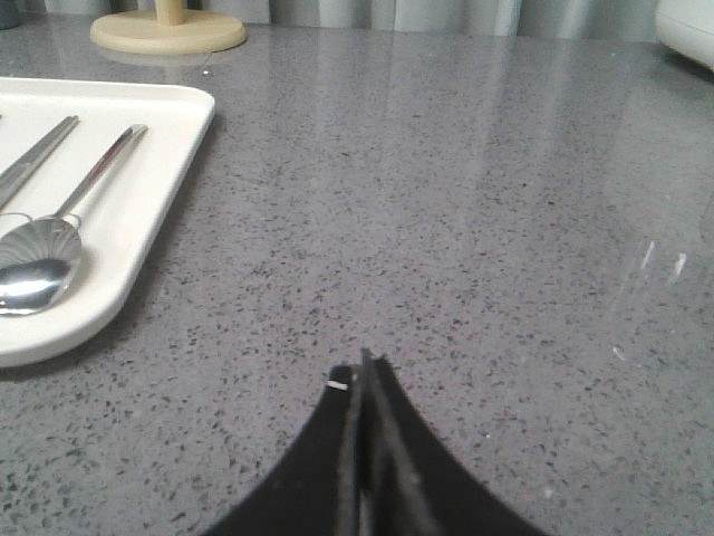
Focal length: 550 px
Looking through the camera, the spot at pixel (532,112) is about 42.9 cm away.
The distance from the camera to the spot at pixel (508,226) is 28.0 cm.
Measured in 3D, the distance from the spot at pixel (552,38) to the spot at pixel (532,112) is 29.1 cm.
The distance between the camera and the spot at pixel (552,38) comes out to 66.0 cm.
